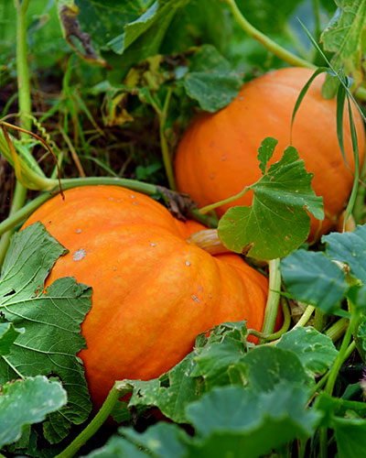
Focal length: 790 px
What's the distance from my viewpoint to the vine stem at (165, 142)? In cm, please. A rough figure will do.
120 centimeters from the camera.
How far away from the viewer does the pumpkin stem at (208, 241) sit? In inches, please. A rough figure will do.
Close to 40 inches.
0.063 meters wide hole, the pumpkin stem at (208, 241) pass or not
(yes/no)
Yes.
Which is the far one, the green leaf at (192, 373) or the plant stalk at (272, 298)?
The plant stalk, I'd say.
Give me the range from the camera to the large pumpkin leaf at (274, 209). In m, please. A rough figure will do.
Approximately 0.91 meters.
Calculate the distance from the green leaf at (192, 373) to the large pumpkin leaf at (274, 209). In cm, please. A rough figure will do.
That's roughly 23 centimeters.
